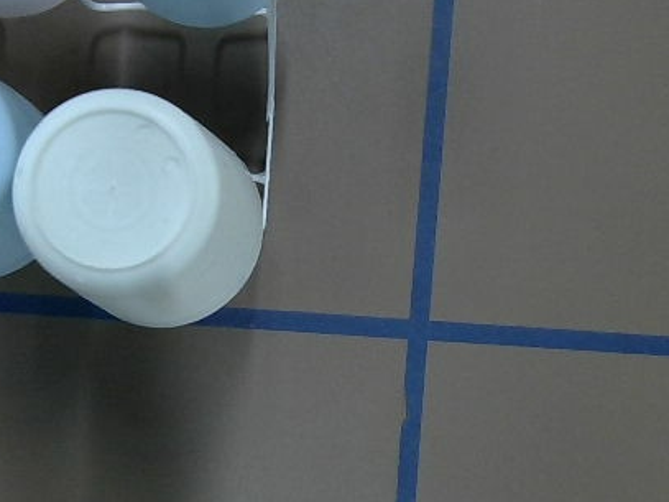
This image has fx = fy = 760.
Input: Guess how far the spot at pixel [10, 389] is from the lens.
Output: 0.354 meters
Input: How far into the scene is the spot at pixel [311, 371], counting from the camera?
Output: 0.369 meters
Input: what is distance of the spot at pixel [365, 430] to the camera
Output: 0.371 meters
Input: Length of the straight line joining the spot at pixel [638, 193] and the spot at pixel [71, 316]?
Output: 0.285 meters
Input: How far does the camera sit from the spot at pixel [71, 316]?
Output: 0.358 meters
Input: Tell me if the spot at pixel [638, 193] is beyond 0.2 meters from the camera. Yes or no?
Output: Yes
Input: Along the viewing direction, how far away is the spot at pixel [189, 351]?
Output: 0.364 meters
